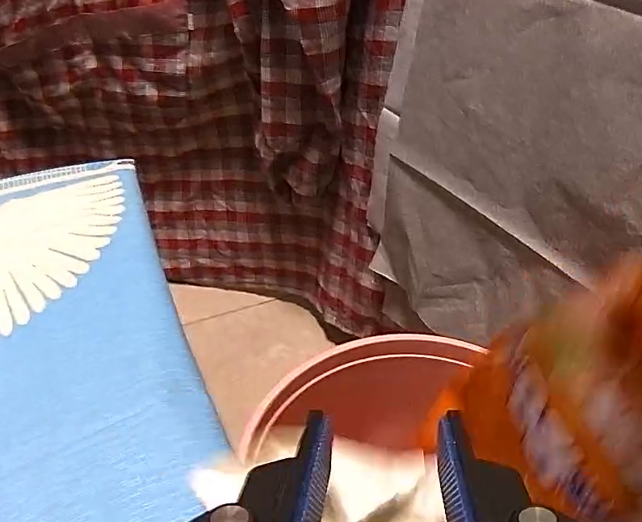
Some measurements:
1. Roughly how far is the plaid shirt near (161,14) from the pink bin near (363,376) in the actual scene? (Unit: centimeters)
The segment joining the plaid shirt near (161,14) and the pink bin near (363,376) has a length of 45.9 centimeters.
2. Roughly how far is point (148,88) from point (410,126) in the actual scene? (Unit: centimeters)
The segment joining point (148,88) and point (410,126) has a length of 34.1 centimeters.
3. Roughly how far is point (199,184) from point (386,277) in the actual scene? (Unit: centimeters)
The segment joining point (199,184) and point (386,277) has a length of 31.9 centimeters.
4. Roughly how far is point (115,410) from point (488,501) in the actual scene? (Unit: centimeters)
The segment joining point (115,410) and point (488,501) has a length of 21.4 centimeters.
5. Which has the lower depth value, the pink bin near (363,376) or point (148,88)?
For the pink bin near (363,376) versus point (148,88), closer to the camera is the pink bin near (363,376).
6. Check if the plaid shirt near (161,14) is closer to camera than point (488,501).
No
